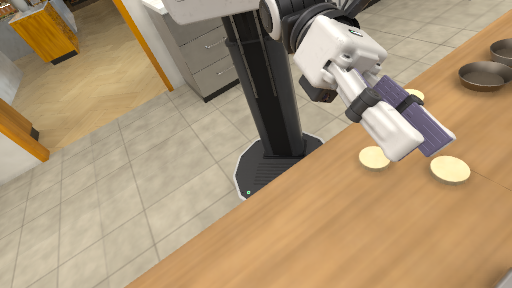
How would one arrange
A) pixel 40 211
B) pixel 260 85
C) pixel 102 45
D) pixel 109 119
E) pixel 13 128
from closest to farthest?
1. pixel 260 85
2. pixel 40 211
3. pixel 13 128
4. pixel 109 119
5. pixel 102 45

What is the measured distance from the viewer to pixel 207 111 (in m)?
2.32

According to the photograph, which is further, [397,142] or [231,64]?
[231,64]

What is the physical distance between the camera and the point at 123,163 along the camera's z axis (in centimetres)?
211.1

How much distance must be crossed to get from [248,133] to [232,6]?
4.445ft

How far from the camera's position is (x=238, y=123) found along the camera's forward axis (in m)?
2.07

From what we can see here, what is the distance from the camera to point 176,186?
176.5 centimetres

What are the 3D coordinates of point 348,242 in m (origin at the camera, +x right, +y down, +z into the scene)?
(0.137, 0.146, 0.362)

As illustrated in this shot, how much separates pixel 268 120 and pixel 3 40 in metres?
8.03

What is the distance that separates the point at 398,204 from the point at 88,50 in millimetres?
6142

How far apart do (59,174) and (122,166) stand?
697 mm

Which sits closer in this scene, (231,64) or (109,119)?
(231,64)

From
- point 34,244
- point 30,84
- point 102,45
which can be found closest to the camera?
point 34,244

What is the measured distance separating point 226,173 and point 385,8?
2.66m

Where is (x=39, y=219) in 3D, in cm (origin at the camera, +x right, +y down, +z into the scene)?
(-169.5, 59.1, 190.8)

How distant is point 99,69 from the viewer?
396.1 centimetres

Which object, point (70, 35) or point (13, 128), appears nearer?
point (13, 128)

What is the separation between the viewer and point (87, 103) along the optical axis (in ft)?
10.40

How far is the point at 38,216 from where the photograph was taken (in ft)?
6.35

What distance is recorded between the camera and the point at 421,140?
16.4cm

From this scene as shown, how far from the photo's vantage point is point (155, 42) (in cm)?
245.3

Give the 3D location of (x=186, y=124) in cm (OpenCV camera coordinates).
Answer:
(-64.5, -18.1, 226.2)

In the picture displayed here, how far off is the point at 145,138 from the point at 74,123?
50.13 inches
